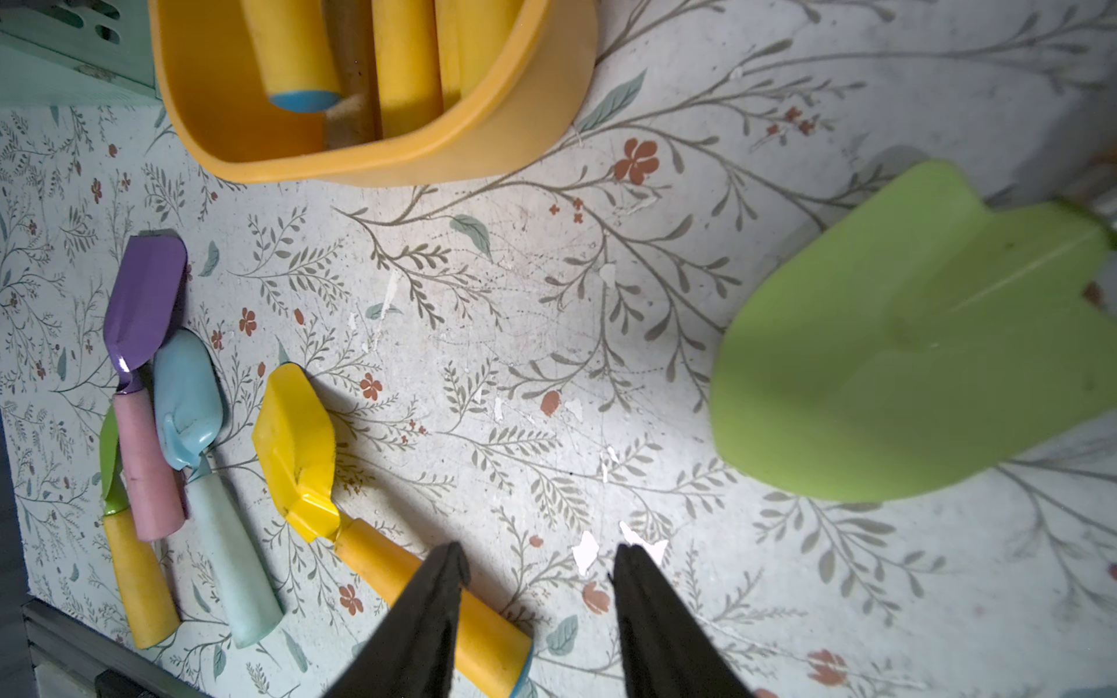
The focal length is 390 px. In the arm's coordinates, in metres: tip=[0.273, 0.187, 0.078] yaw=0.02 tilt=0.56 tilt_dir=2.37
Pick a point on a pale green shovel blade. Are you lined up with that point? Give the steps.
Pale green shovel blade: at (906, 339)
Where the gripper would land: (613, 462)
Error right in the image: about 0.088 m
Error up in the image: about 0.050 m
Image right, in the arm's axes = (cos(yaw), sin(yaw)) = (cos(0.02), sin(0.02)) = (1.000, 0.020)
Image up, in the arm's axes = (-sin(yaw), cos(yaw)) = (-0.020, 1.000)
Move = error right * image right + error up * image up = 0.088 * (1.000, 0.020) + 0.050 * (-0.020, 1.000) = (0.087, 0.052) m
New position = tip + move = (0.273, 0.187) + (0.087, 0.052) = (0.360, 0.239) m
Length of the move = sqrt(0.087^2 + 0.052^2) = 0.101 m
Lined up (within 0.02 m)? 0.101 >= 0.02, so no
